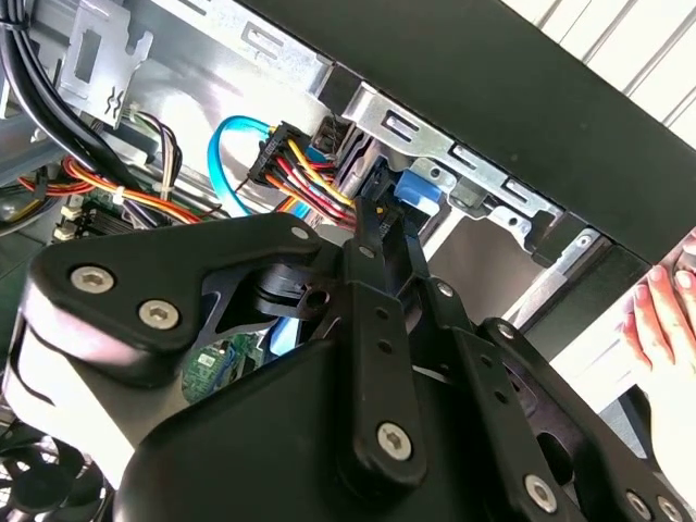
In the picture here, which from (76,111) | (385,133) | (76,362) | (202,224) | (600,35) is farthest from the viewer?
(600,35)

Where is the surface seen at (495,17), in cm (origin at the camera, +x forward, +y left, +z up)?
(11.5, -4.0, 6.5)

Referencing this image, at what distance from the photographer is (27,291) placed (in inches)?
2.66

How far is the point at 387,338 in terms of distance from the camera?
0.086m

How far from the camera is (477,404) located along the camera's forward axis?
8.0 cm

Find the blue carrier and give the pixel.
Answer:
(415,193)

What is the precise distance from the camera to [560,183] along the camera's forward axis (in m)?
0.136

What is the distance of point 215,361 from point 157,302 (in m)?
0.331

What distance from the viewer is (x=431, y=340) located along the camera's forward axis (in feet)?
0.348

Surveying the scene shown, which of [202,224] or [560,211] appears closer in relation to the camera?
[202,224]

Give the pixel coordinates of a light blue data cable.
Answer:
(214, 157)

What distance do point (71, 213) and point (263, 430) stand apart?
29.3 cm

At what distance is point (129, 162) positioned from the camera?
0.301 metres

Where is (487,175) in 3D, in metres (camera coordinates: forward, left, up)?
(0.140, -0.046, 0.027)

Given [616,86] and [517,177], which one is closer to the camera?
[517,177]

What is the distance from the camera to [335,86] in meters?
0.128

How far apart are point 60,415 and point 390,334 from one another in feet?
0.202

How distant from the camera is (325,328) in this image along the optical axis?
0.324 feet

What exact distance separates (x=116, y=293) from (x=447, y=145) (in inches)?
4.06
